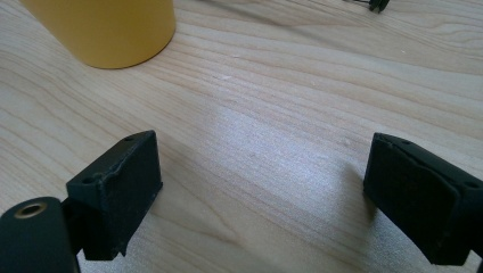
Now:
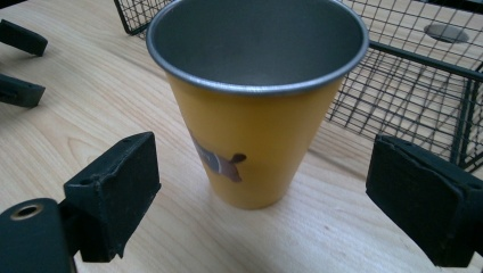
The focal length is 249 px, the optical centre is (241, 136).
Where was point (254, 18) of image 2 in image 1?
out of view
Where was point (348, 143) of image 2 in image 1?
out of view
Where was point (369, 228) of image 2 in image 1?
[269, 71]
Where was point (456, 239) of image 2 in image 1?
on the gripper
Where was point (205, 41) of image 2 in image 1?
out of view
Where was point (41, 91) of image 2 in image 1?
out of view
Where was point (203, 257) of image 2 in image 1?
[50, 127]
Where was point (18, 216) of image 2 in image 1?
on the gripper
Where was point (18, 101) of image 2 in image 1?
out of view
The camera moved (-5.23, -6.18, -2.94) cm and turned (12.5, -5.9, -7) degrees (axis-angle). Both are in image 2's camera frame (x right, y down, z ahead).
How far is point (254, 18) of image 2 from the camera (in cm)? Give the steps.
Same point in image 1: out of view, so can't triangulate
Depth: about 13.2 cm
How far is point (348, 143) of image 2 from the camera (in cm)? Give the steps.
Same point in image 1: out of view, so can't triangulate
Depth: about 20.1 cm
